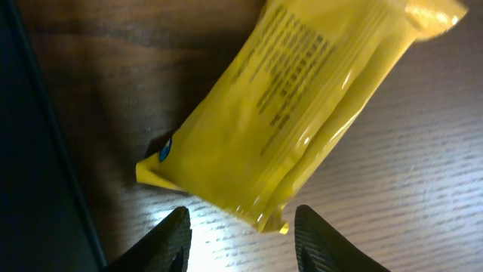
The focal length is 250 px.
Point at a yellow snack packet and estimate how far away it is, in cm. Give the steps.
Position in the image: (252, 143)
Edge pixels: (243, 47), (345, 131)
Size in pixels = sqrt((345 - 243)**2 + (131 - 47)**2) = 132 px
Physical size ~ 4.2 cm
Distance = focal length * physical size / size in pixels = 250 * 4.2 / 132 = 8.0 cm
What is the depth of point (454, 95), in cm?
11.8
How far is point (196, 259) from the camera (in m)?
0.117
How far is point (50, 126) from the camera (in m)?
0.094
